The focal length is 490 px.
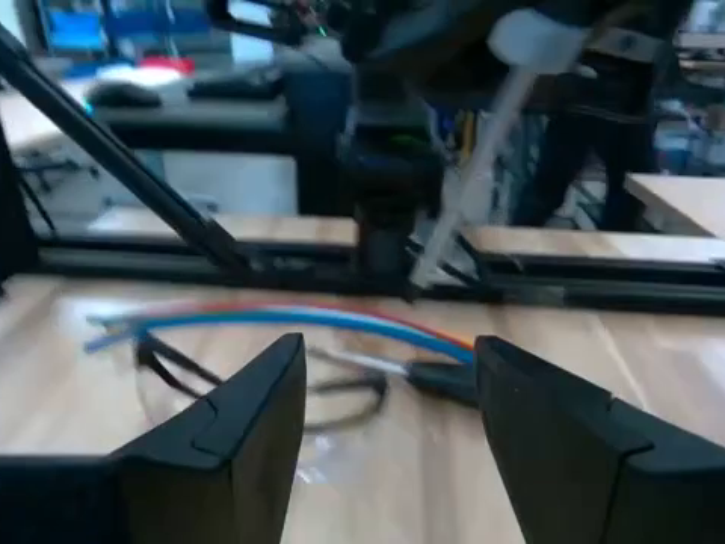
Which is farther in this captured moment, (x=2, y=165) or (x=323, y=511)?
(x=2, y=165)

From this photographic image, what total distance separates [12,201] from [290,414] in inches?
18.82

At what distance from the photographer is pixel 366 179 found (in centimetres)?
38.8

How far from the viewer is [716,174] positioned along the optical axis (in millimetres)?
2495

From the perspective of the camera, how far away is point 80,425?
0.983 ft

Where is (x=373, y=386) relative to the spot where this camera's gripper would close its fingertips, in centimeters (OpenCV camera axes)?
(0.1, 6.1, 23.5)

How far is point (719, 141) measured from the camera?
2.422 meters

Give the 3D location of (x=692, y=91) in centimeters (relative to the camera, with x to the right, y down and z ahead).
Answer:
(156.0, -85.5, 234.0)

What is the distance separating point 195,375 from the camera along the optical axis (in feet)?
1.128

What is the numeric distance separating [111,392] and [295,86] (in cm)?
50.2

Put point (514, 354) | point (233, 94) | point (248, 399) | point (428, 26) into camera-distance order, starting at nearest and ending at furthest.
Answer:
1. point (248, 399)
2. point (514, 354)
3. point (428, 26)
4. point (233, 94)

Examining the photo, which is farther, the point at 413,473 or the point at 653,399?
the point at 653,399

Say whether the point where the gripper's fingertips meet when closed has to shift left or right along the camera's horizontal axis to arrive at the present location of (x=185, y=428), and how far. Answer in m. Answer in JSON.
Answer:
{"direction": "left", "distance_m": 0.030}

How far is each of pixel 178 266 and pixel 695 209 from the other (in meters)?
0.741

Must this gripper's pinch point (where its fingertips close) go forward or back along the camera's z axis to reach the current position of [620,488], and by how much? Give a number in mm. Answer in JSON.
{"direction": "back", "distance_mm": 51}

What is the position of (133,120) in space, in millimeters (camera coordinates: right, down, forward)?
(-344, -228, 717)

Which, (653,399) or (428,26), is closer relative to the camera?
(428,26)

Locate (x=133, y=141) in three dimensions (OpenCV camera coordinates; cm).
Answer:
(-35.2, -20.1, 73.3)

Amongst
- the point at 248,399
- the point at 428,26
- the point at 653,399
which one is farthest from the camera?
the point at 653,399

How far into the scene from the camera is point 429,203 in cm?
41.6

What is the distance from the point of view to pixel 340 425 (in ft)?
1.013

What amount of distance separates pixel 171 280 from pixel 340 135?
359mm

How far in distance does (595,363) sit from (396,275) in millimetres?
176

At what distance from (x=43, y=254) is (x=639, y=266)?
59.0cm

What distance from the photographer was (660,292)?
1.439ft

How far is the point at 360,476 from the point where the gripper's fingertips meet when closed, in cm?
19.1

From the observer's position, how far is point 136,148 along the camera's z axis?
0.740 m
